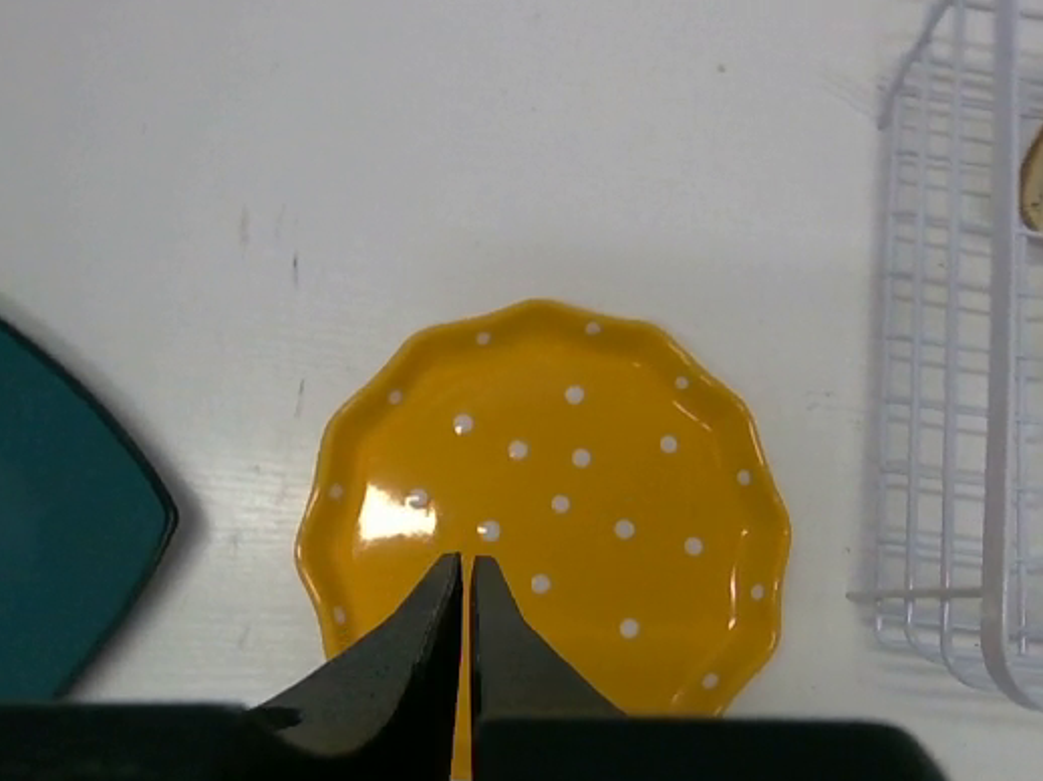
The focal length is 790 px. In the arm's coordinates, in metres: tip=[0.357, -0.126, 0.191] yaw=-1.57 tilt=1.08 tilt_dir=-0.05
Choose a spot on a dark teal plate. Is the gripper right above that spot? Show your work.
Dark teal plate: pixel (13, 520)
Where the gripper would land: (441, 601)
Error right in the picture ~ -0.167 m
Error up in the picture ~ 0.027 m
Picture right, in the arm's axes = (cos(yaw), sin(yaw)) = (cos(-1.57), sin(-1.57)) = (0.001, -1.000)
Picture up, in the arm's axes = (-sin(yaw), cos(yaw)) = (1.000, 0.001)
Move = error right * picture right + error up * picture up = -0.167 * (0.001, -1.000) + 0.027 * (1.000, 0.001) = (0.027, 0.167) m
New position = tip + move = (0.357, -0.126) + (0.027, 0.167) = (0.384, 0.041) m
Distance to move = sqrt(0.027**2 + 0.167**2) = 0.169 m
Lined up (within 0.02 m)? 0.169 >= 0.02, so no
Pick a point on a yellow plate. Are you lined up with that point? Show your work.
Yellow plate: pixel (546, 437)
Where the gripper would land: (441, 601)
Error right in the picture ~ 0.041 m
Error up in the picture ~ 0.068 m
Picture right, in the arm's axes = (cos(yaw), sin(yaw)) = (cos(-1.57), sin(-1.57)) = (0.001, -1.000)
Picture up, in the arm's axes = (-sin(yaw), cos(yaw)) = (1.000, 0.001)
Move = error right * picture right + error up * picture up = 0.041 * (0.001, -1.000) + 0.068 * (1.000, 0.001) = (0.068, -0.041) m
New position = tip + move = (0.357, -0.126) + (0.068, -0.041) = (0.425, -0.167) m
Distance to move = sqrt(0.068**2 + (-0.041)**2) = 0.079 m
Lined up (within 0.02 m)? 0.079 >= 0.02, so no
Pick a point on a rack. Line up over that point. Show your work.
Rack: pixel (1003, 399)
Where the gripper would land: (441, 601)
Error right in the picture ~ 0.172 m
Error up in the picture ~ 0.062 m
Picture right, in the arm's axes = (cos(yaw), sin(yaw)) = (cos(-1.57), sin(-1.57)) = (0.001, -1.000)
Picture up, in the arm's axes = (-sin(yaw), cos(yaw)) = (1.000, 0.001)
Move = error right * picture right + error up * picture up = 0.172 * (0.001, -1.000) + 0.062 * (1.000, 0.001) = (0.062, -0.172) m
New position = tip + move = (0.357, -0.126) + (0.062, -0.172) = (0.419, -0.298) m
Distance to move = sqrt(0.062**2 + (-0.172)**2) = 0.183 m
Lined up before the move (within 0.02 m)? 0.183 >= 0.02, so no
